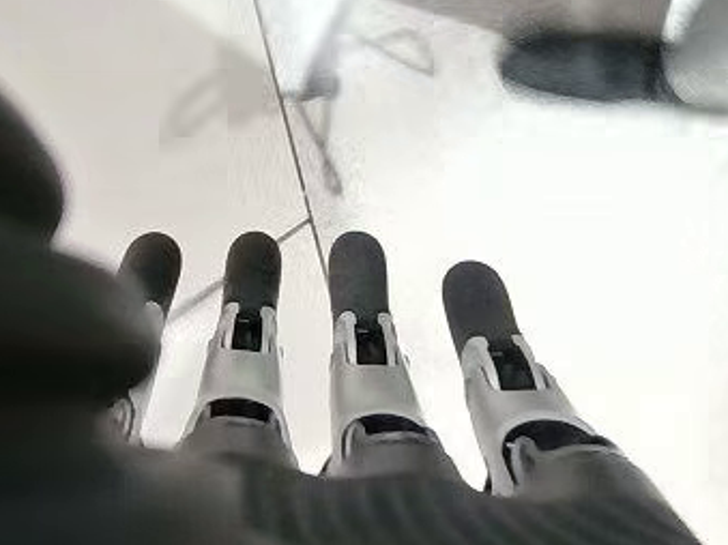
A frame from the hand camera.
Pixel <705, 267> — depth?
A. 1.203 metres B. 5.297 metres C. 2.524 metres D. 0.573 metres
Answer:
D. 0.573 metres
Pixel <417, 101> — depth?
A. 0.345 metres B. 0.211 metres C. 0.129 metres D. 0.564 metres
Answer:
D. 0.564 metres
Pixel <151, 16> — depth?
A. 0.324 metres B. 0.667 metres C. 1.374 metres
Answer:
A. 0.324 metres
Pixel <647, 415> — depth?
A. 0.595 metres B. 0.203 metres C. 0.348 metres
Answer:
A. 0.595 metres
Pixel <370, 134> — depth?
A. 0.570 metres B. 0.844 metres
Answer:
A. 0.570 metres
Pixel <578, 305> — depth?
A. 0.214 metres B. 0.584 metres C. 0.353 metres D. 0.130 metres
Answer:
B. 0.584 metres
